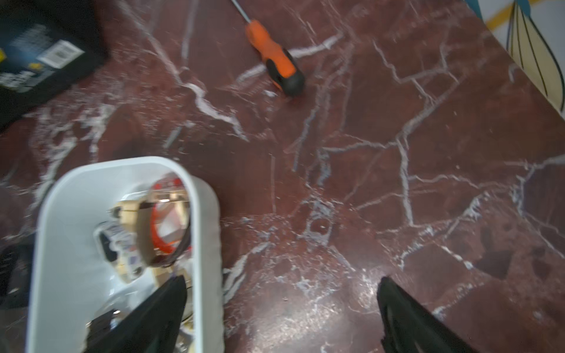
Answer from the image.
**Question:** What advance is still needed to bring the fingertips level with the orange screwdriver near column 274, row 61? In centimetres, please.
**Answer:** Around 17.2 cm.

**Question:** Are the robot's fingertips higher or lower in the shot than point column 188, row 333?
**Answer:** Higher.

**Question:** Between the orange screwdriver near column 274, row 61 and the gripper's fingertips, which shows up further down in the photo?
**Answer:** The gripper's fingertips.

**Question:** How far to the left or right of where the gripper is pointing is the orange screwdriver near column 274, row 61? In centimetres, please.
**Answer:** Left: 0.5 cm.

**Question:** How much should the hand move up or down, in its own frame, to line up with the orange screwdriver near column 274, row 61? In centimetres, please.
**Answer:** Up: 9.3 cm.

